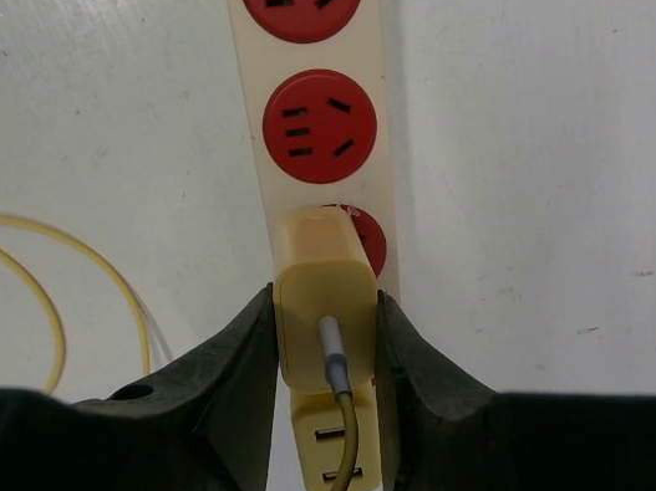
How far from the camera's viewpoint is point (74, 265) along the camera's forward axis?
0.201 metres

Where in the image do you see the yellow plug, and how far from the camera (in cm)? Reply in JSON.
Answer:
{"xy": [318, 276], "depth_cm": 12.3}

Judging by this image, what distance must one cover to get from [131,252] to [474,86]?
0.150 meters

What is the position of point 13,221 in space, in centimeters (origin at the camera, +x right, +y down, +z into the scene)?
(-12.2, -0.9, 19.3)

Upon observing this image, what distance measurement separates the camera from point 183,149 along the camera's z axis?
185mm

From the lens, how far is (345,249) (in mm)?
130

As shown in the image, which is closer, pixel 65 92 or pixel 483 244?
pixel 65 92

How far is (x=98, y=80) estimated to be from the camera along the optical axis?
17.4 centimetres

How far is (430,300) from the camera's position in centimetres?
21.8

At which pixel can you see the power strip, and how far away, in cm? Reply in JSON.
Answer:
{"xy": [311, 133], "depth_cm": 15.5}

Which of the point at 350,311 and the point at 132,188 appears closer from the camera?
the point at 350,311

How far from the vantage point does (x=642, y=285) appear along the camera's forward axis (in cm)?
22.2

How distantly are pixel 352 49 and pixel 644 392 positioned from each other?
0.232 meters

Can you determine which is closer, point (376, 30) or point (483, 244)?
point (376, 30)

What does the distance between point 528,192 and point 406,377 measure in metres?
0.146

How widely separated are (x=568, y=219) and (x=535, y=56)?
0.070 m

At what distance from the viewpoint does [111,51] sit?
17.0cm

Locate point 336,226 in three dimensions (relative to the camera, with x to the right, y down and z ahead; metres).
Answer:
(0.003, -0.006, 0.145)

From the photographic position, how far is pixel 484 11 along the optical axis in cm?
17.1
